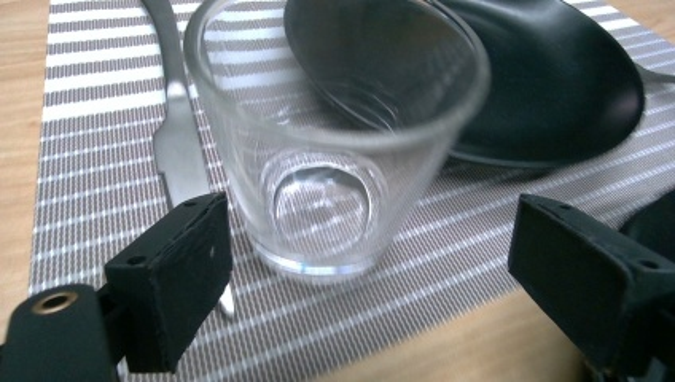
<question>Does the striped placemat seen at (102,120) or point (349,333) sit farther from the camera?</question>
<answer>the striped placemat seen at (102,120)</answer>
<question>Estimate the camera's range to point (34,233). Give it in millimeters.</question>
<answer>roughly 133 millimeters</answer>
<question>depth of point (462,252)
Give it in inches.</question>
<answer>roughly 5.9 inches</answer>
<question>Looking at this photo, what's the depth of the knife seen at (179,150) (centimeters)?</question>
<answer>roughly 16.2 centimeters</answer>
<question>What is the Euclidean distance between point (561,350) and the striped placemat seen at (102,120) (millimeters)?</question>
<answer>roughly 226 millimeters</answer>
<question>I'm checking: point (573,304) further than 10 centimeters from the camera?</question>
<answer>nope</answer>
